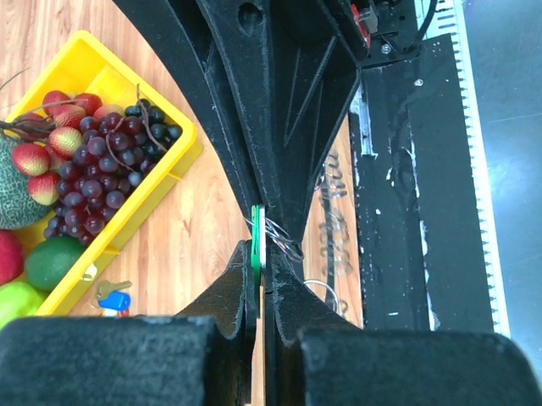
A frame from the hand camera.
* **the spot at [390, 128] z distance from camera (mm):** 406
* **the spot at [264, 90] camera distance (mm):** 119
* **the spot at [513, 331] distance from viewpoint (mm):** 339
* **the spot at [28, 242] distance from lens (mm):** 490
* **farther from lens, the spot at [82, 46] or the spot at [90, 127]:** spot at [82, 46]
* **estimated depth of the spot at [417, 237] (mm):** 377
